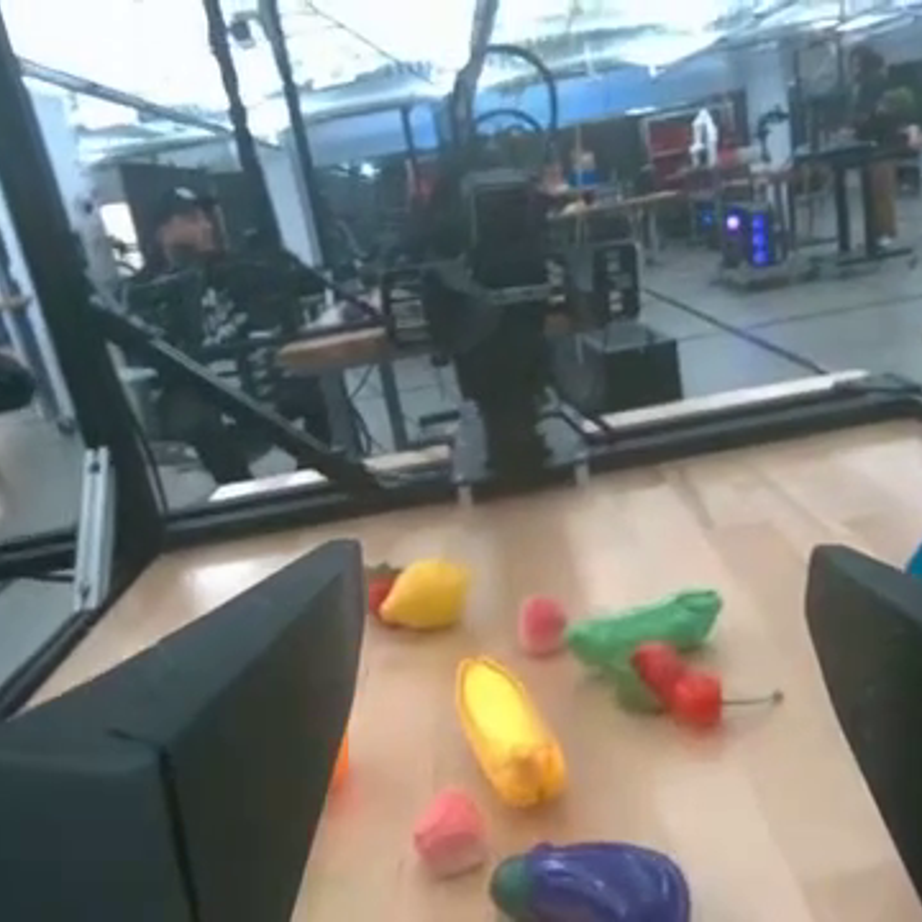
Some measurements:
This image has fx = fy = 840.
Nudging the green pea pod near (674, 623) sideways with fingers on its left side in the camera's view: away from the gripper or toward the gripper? away from the gripper
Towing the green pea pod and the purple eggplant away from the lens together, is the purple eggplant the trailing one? yes
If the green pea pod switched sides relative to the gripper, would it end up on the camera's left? yes
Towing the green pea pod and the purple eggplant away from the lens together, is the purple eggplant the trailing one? yes
